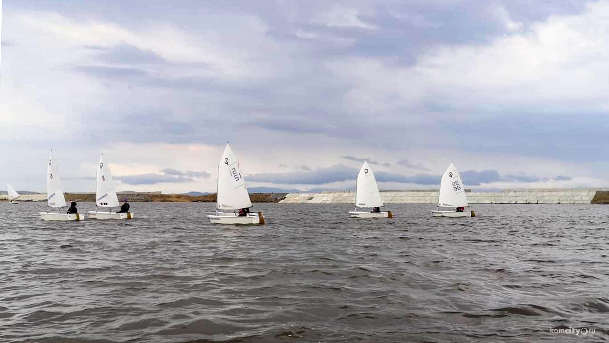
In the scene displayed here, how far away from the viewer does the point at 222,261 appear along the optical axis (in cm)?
2117

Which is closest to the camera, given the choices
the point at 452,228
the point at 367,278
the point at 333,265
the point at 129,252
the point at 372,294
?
the point at 372,294

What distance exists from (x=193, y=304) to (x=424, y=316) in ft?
21.6

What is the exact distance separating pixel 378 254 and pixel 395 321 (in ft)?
41.9

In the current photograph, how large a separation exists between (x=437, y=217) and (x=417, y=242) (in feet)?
115

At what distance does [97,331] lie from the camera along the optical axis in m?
10.3

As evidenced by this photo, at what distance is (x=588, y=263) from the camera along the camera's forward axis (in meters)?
21.0

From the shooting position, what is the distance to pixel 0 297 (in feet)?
45.0

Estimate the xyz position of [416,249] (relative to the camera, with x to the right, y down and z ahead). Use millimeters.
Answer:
(6792, 4698, 26234)

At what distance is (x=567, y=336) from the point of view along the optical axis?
988 cm

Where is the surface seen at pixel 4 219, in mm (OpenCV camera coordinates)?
(-40509, 6441, 58438)

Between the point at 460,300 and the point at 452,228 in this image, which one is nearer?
the point at 460,300

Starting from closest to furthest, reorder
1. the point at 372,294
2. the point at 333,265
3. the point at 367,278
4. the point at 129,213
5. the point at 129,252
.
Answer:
the point at 372,294 → the point at 367,278 → the point at 333,265 → the point at 129,252 → the point at 129,213

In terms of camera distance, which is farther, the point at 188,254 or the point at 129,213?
the point at 129,213

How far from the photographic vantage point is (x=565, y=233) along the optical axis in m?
37.2

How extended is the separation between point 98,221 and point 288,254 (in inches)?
1339

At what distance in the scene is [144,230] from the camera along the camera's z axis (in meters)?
39.2

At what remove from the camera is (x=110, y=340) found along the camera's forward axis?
9.66 meters

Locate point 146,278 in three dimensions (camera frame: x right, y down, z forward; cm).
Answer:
(-610, 411, 1669)

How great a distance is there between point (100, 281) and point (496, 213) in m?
72.7

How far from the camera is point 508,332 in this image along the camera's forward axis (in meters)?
10.1

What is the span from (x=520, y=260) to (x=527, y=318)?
11654mm

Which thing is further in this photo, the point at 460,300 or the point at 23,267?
the point at 23,267
